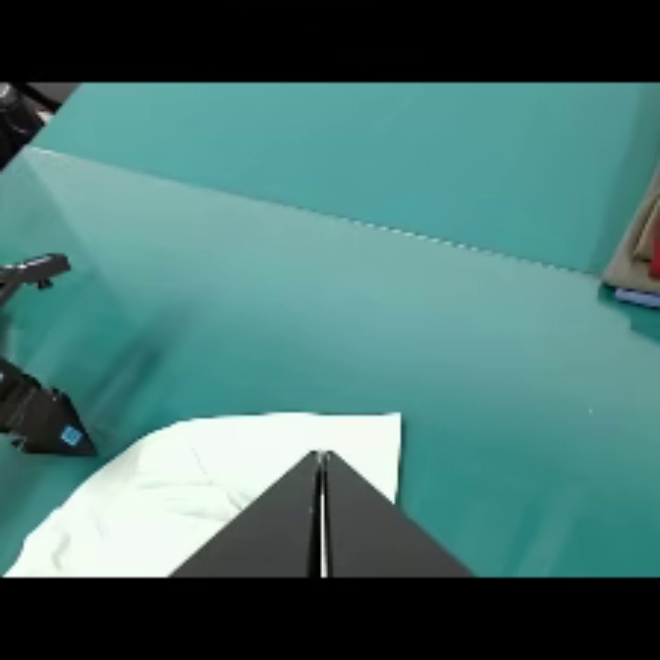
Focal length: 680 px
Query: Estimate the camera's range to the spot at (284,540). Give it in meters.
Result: ~0.118 m
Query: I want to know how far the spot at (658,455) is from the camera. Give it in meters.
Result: ~0.527 m
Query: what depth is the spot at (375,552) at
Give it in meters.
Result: ~0.112 m
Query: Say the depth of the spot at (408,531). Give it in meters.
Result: ~0.121 m
